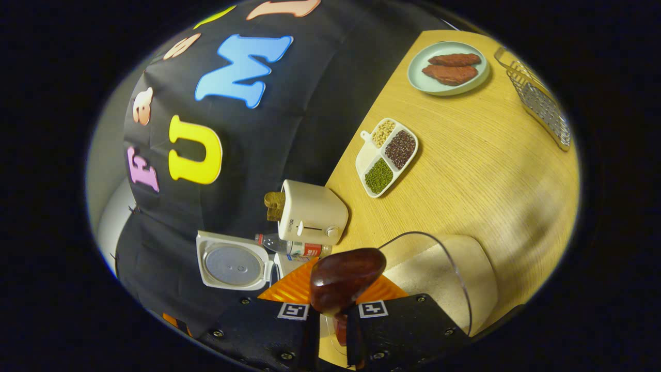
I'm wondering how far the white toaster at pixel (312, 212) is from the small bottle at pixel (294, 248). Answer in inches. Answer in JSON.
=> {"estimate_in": 5.3}
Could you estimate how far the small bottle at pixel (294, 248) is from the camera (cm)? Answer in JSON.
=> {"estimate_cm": 39.5}
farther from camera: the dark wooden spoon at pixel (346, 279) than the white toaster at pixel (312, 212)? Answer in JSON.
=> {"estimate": false}
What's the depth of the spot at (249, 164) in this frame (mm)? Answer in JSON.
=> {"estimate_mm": 576}
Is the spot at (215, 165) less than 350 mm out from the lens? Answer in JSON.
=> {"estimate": false}
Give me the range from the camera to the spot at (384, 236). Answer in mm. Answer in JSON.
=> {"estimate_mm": 285}
